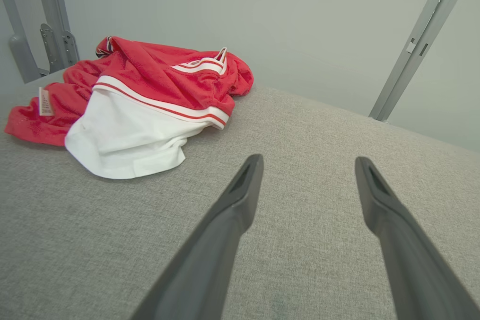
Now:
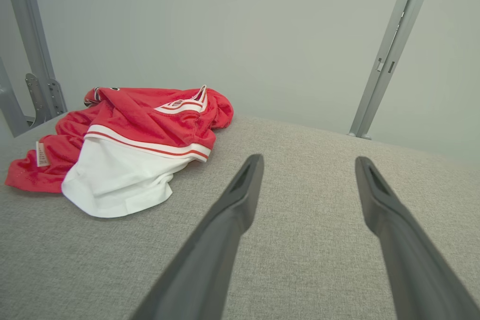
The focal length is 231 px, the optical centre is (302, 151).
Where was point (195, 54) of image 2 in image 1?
[215, 16]
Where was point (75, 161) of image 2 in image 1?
[81, 114]
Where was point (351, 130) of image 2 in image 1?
[372, 112]
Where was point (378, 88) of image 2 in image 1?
[406, 72]
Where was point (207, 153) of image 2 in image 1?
[225, 119]
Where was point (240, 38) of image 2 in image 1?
[264, 2]
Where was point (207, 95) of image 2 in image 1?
[227, 59]
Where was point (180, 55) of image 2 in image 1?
[199, 15]
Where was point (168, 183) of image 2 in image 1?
[181, 147]
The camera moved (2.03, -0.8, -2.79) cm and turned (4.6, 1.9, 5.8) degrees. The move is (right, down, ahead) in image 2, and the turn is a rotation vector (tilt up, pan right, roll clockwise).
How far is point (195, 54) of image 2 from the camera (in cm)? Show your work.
Same point in image 1: (215, 16)
Lens distortion: small
Without the rotation = (215, 16) rotated by (-4.6, -1.9, -5.8) degrees = (198, 48)
Shift in y = 48 - 54 = -6 px, too small to triangulate
Estimated depth ≈ 65.0 cm
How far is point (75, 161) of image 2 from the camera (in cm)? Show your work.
Same point in image 1: (81, 114)
Lens distortion: too large to triangulate
Estimated depth ≈ 23.4 cm
